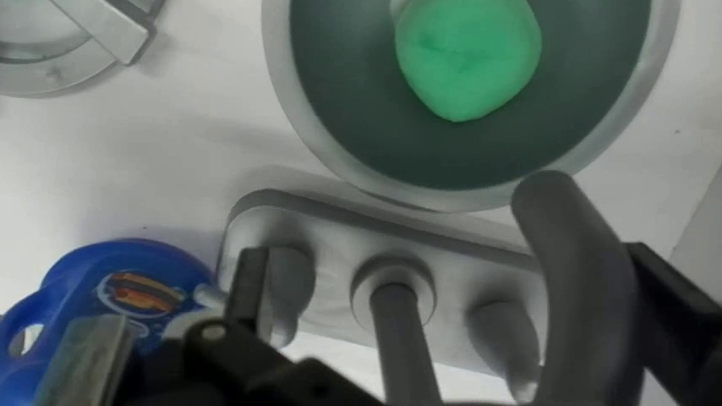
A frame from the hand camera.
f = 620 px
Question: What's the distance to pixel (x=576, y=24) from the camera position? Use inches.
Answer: 10.3 inches

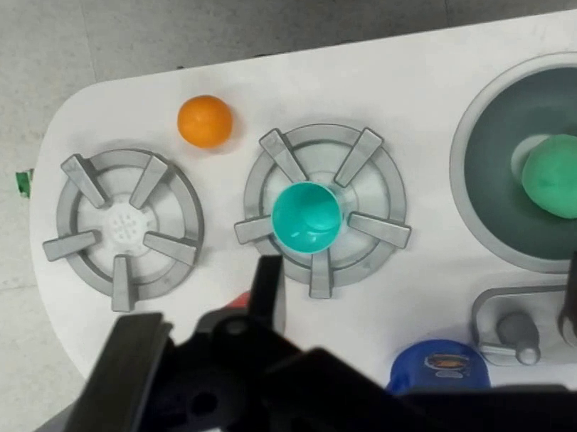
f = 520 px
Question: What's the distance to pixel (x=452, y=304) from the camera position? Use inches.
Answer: 16.3 inches

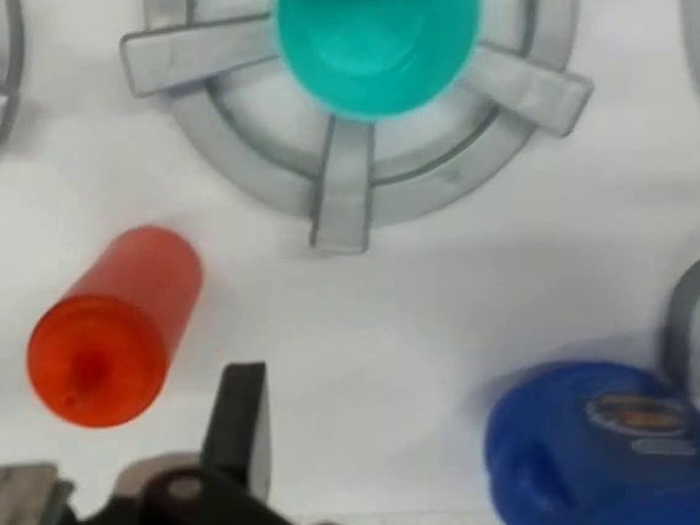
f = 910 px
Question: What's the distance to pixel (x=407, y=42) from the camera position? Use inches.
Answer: 9.2 inches

